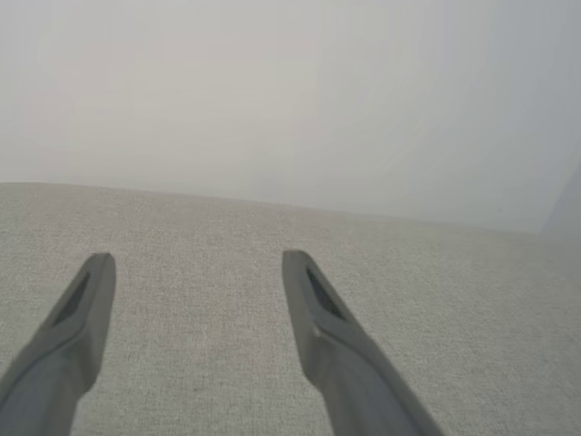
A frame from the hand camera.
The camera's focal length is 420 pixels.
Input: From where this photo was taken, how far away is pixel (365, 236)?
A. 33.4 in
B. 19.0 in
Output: B
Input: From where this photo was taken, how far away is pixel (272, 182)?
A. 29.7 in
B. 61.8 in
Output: A
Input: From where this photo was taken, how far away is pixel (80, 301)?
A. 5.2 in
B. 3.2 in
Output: B
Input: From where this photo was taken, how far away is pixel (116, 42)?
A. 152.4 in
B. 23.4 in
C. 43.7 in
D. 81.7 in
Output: B
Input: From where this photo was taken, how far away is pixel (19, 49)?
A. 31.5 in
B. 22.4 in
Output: B
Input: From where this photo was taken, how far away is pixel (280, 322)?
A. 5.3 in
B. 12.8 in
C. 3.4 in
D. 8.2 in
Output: B
